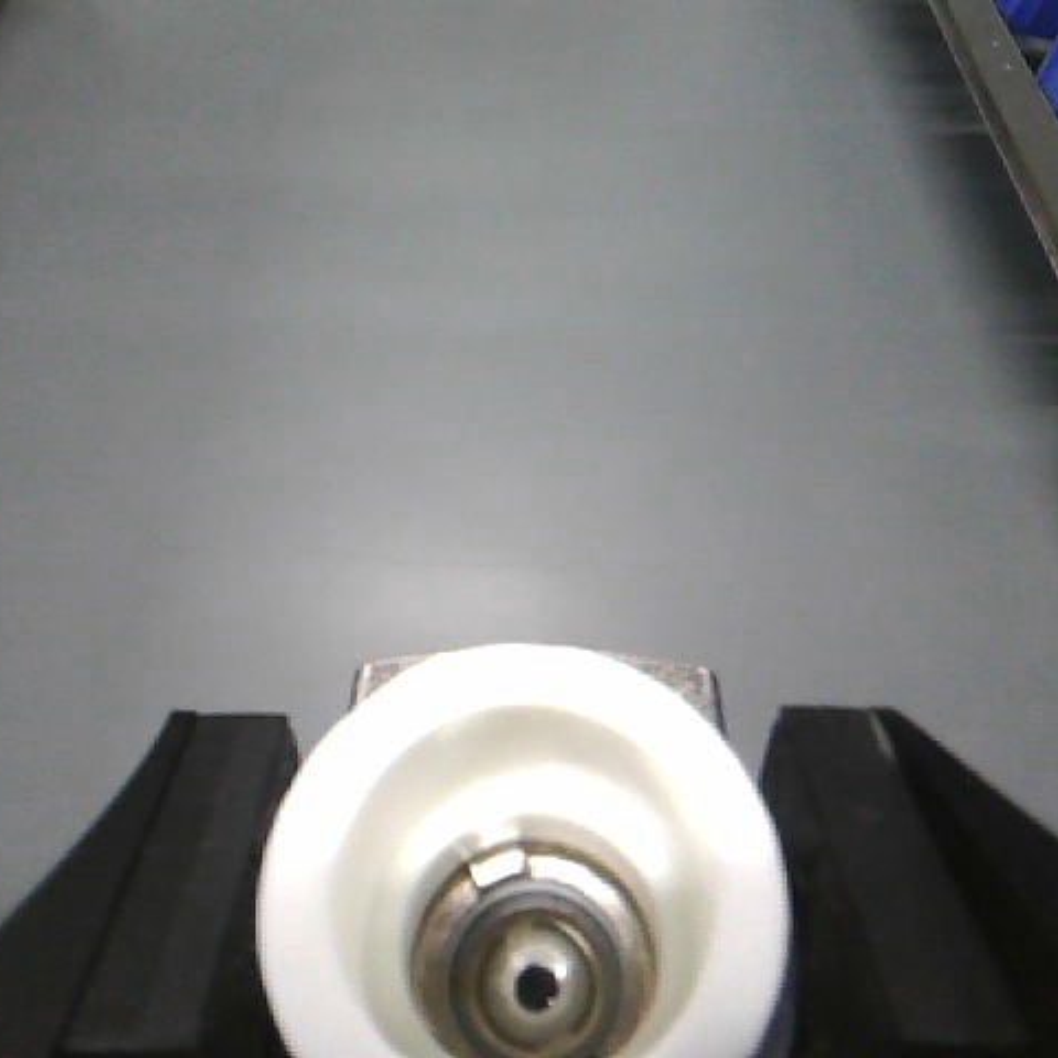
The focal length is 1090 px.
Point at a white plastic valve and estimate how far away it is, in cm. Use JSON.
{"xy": [523, 858], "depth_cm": 11.2}
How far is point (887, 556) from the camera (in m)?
1.408
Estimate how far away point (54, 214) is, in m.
1.795
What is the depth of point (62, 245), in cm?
174.6
